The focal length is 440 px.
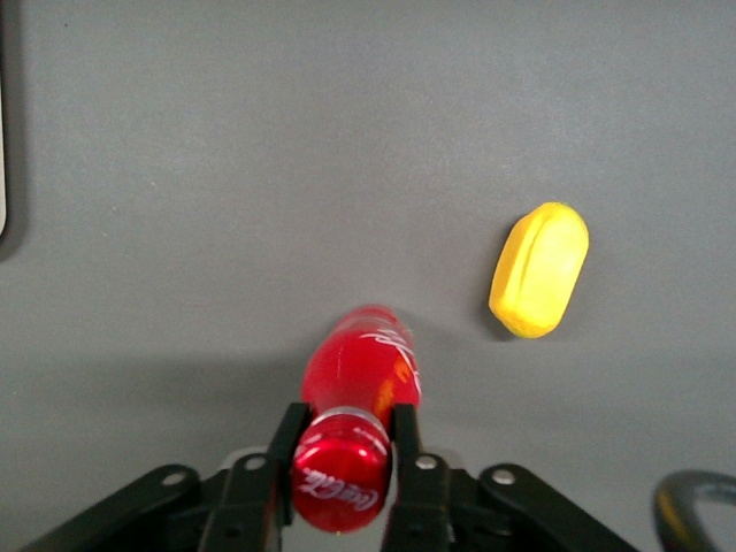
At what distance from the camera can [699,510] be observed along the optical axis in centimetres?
31.3

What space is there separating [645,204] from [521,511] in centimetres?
27.7

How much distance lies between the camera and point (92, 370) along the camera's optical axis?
0.304 metres

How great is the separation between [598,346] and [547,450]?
81 millimetres

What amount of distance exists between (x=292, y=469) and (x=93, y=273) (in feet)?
0.831

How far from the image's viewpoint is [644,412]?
12.11 inches

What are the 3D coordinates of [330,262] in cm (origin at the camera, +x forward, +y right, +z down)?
(29.9, -2.9, -0.9)

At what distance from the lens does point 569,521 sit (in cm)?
8.5

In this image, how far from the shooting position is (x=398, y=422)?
0.133 metres

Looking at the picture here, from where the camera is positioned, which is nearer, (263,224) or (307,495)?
(307,495)

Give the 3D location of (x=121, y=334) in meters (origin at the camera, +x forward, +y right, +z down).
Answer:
(0.302, -0.173, 0.039)

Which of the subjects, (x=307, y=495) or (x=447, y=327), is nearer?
(x=307, y=495)

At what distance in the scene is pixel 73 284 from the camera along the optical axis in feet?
0.983

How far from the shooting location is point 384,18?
0.944ft

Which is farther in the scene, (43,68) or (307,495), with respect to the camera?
(43,68)

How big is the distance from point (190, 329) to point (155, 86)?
0.163m

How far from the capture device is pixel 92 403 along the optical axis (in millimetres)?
306

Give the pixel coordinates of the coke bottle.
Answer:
[358, 403]
